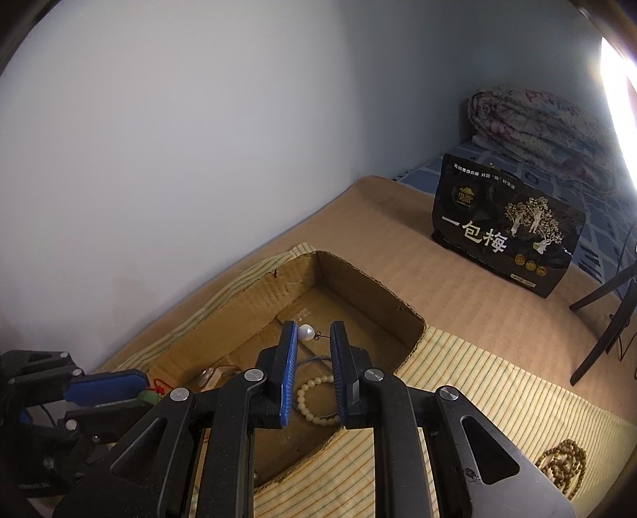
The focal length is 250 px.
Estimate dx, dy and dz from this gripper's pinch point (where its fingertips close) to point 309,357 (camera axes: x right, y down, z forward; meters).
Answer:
(-0.006, 0.064, 0.125)

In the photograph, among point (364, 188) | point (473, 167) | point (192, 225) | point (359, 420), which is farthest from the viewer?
point (364, 188)

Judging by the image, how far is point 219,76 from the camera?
247 mm

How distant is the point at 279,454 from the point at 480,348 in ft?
0.797

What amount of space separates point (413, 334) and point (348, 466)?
0.473 feet

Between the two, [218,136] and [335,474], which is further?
[218,136]

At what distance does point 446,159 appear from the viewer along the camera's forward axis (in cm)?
28.5

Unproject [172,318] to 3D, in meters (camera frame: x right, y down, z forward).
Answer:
(-0.219, 0.083, 0.331)

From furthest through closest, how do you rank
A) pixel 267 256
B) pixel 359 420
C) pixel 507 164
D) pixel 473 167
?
1. pixel 507 164
2. pixel 267 256
3. pixel 473 167
4. pixel 359 420

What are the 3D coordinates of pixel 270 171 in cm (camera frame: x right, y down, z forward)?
(-7.1, -15.4, 38.1)

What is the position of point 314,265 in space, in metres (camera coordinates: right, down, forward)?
(0.001, 0.001, 0.301)

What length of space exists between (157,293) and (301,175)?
322mm

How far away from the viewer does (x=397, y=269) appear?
0.336 m

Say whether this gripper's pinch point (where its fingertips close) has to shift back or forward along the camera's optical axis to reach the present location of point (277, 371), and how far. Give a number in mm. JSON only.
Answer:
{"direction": "back", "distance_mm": 48}

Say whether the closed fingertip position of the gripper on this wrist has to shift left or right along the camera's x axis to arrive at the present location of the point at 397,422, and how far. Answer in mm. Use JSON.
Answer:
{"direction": "right", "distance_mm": 22}

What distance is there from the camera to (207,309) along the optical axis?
0.331 metres

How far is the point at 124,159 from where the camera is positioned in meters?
0.224

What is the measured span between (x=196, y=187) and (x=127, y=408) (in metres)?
0.310

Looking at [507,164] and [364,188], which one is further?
[507,164]

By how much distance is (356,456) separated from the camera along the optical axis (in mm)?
173

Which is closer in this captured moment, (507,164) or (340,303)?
(340,303)

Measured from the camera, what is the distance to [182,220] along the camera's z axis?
32.3 cm

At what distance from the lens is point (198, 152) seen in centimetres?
29.1

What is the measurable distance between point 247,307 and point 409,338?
18.1 cm

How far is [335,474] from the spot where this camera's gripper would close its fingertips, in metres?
0.160

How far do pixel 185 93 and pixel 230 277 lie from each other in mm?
287

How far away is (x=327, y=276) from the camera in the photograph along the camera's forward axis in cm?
30.7
